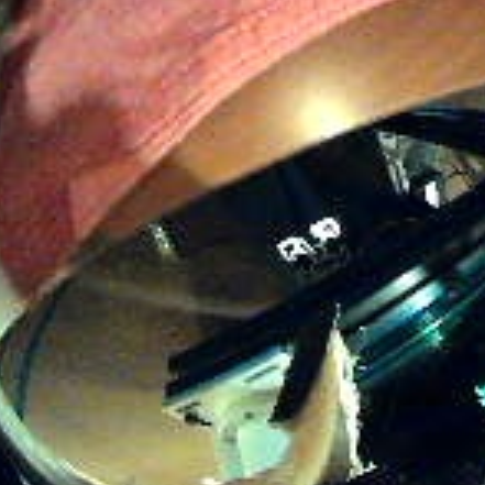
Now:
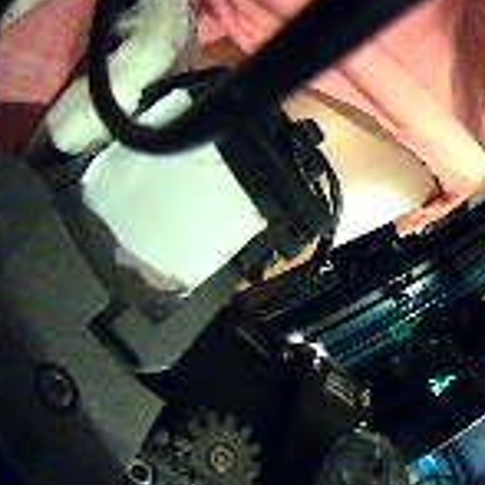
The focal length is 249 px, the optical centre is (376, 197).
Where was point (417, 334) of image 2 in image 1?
[463, 331]
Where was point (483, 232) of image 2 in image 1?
out of view
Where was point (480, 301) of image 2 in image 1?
out of view
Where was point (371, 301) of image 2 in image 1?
[410, 285]
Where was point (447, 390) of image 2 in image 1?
out of view
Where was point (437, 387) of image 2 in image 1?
out of view
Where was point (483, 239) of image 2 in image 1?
out of view
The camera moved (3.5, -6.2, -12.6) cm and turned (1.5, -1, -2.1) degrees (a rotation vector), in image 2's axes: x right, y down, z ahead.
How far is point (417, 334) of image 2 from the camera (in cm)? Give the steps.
Match in image 1: (463, 331)
Lens distortion: too large to triangulate
Depth ≈ 39.2 cm
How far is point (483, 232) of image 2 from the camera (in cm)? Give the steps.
Match in image 1: out of view, so can't triangulate
Depth ≈ 37.6 cm
